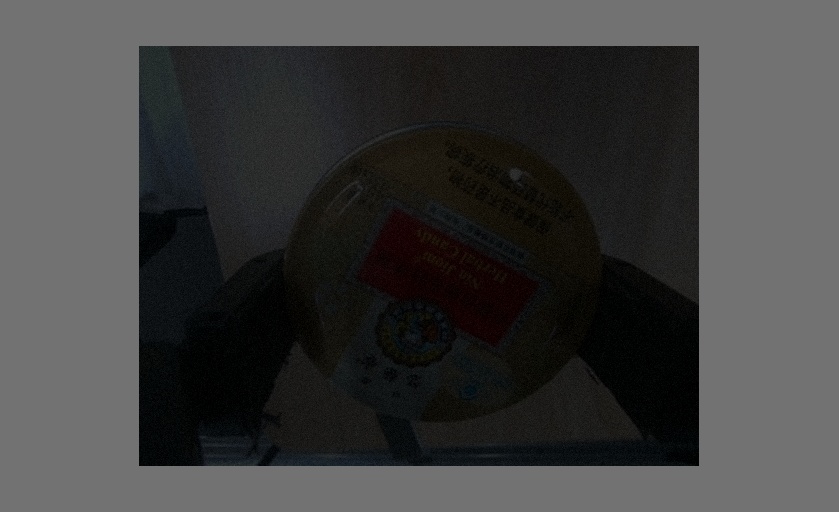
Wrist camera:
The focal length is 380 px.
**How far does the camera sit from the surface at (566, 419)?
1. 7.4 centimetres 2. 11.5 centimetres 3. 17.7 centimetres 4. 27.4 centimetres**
4

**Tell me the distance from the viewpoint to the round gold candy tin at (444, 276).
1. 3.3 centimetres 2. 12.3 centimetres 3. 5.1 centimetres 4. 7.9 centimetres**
4

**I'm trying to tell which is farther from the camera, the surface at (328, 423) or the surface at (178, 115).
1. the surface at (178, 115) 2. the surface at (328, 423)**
2

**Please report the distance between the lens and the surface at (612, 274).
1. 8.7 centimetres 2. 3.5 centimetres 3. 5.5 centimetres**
1

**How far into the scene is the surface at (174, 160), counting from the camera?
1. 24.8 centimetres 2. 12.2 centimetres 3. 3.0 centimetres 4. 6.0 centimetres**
1

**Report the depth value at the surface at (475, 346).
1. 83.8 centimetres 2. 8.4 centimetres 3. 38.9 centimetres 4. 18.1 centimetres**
2

